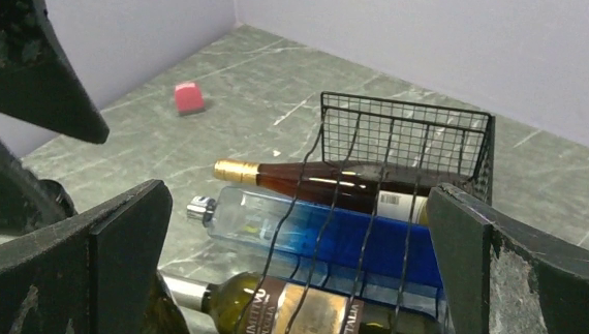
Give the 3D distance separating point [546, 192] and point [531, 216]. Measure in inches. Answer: roughly 2.0 inches
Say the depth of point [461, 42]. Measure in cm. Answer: roughly 67.7 centimeters
